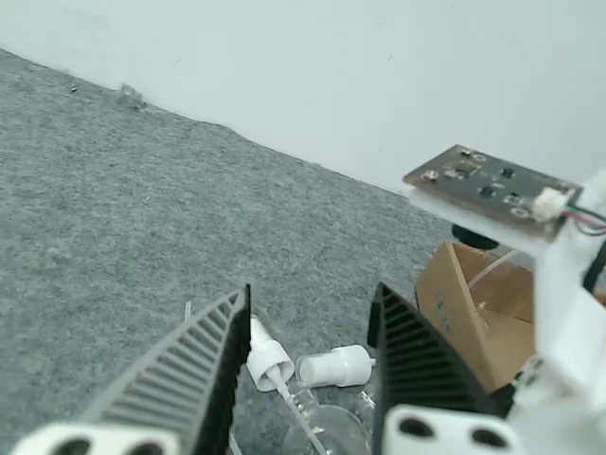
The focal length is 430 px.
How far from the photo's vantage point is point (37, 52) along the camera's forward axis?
1.703ft

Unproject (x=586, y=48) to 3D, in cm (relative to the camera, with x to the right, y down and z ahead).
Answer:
(30.4, -19.5, 45.6)

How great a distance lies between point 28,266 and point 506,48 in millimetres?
494

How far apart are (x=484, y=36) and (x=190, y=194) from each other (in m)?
0.348

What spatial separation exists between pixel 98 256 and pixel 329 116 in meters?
0.318

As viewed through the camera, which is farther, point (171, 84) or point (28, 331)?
point (171, 84)

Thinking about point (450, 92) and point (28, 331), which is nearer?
point (28, 331)

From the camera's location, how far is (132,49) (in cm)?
50.7

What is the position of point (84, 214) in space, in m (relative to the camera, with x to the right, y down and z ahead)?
(-0.181, -0.014, 0.357)

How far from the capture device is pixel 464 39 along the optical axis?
457 millimetres

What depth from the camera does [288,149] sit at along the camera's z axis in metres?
0.563

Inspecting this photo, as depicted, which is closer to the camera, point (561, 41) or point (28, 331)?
point (28, 331)

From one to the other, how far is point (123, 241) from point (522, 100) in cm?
45.4

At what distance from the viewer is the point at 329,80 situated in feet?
1.639

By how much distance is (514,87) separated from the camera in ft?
1.599

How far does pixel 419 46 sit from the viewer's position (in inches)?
18.35

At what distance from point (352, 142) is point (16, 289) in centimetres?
39.3

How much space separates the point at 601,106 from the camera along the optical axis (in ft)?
1.632

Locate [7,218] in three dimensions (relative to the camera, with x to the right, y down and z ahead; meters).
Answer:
(-0.230, -0.010, 0.333)

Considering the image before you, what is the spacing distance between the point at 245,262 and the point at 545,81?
39.2cm

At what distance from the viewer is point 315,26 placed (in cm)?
46.7
